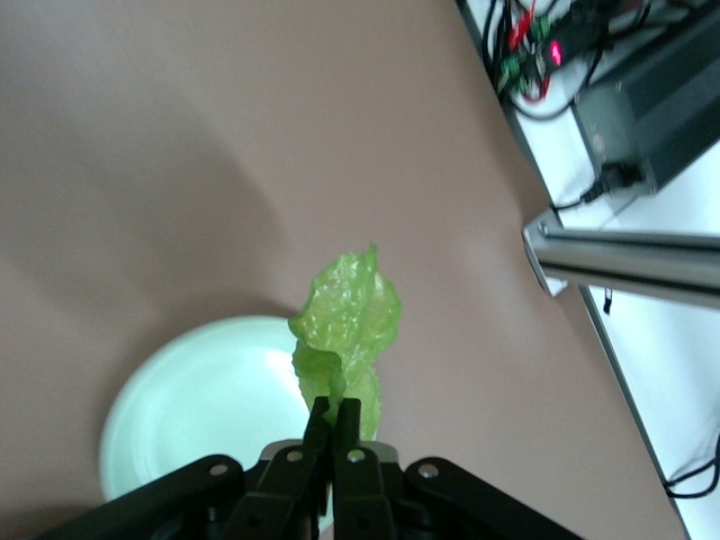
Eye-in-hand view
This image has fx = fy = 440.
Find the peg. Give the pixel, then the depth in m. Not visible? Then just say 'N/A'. N/A
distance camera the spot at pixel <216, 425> Approximately 0.328 meters
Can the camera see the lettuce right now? Yes
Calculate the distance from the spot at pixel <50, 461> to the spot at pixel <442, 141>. Approximately 0.385 meters
